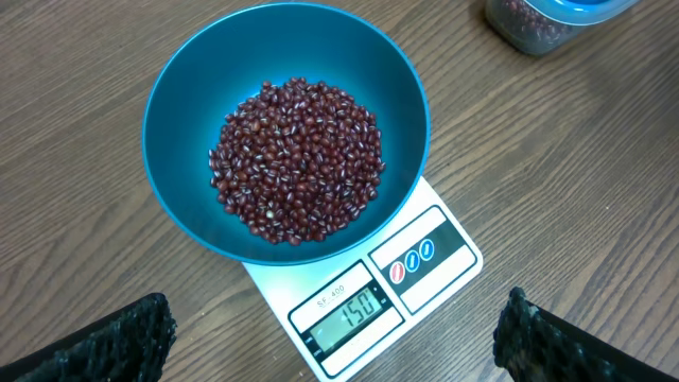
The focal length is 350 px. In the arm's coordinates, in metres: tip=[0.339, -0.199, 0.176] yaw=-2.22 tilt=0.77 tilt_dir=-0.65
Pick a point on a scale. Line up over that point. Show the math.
Scale: at (347, 300)
Where the gripper would land: (337, 308)
Offset right in the image ≈ 0.007 m
Offset up in the image ≈ 0.005 m
Image right, in the arm's axes = (cos(yaw), sin(yaw)) = (cos(-2.22), sin(-2.22)) = (-0.605, -0.797)
Image up, in the arm's axes = (-sin(yaw), cos(yaw)) = (0.797, -0.605)
Move = offset right · image right + offset up · image up = 0.007 · (-0.605, -0.797) + 0.005 · (0.797, -0.605) = (0.000, -0.009) m
Target = tip + move = (0.339, -0.199) + (0.000, -0.009) = (0.339, -0.208) m
Length of the move = √(0.000² + (-0.009)²) = 0.009 m
Lined up to begin with (within 0.02 m)? 0.009 < 0.02, so yes
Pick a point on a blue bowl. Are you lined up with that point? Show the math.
Blue bowl: at (274, 42)
Where the gripper would land: (337, 308)
Offset right in the image ≈ -0.047 m
Offset up in the image ≈ 0.180 m
Image right, in the arm's axes = (cos(yaw), sin(yaw)) = (cos(-2.22), sin(-2.22)) = (-0.605, -0.797)
Image up, in the arm's axes = (-sin(yaw), cos(yaw)) = (0.797, -0.605)
Move = offset right · image right + offset up · image up = -0.047 · (-0.605, -0.797) + 0.180 · (0.797, -0.605) = (0.172, -0.071) m
Target = tip + move = (0.339, -0.199) + (0.172, -0.071) = (0.511, -0.270) m
Length of the move = √(0.172² + (-0.071)²) = 0.186 m
Lined up (within 0.02 m)? 0.186 ≥ 0.02, so no
